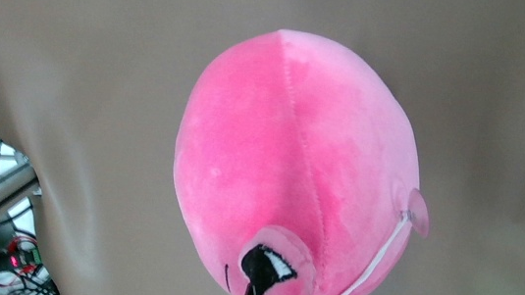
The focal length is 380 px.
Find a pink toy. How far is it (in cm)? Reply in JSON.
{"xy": [296, 164], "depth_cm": 17.2}
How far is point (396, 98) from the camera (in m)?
0.58
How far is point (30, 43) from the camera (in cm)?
54.7
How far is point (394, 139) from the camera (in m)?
0.20
